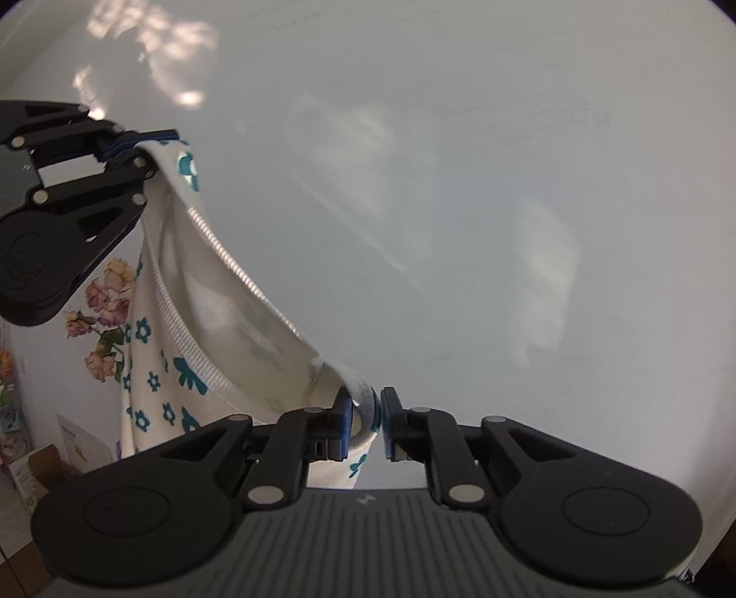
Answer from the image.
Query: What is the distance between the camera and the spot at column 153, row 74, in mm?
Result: Its depth is about 504 mm.
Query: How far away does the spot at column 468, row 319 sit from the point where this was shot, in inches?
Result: Roughly 20.4 in.
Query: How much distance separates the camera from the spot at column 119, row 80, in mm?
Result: About 521 mm.
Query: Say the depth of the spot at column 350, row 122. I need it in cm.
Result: About 49.3 cm.
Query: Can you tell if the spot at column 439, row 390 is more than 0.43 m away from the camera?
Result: Yes
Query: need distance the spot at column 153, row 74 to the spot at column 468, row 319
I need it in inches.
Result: approx 31.9 in
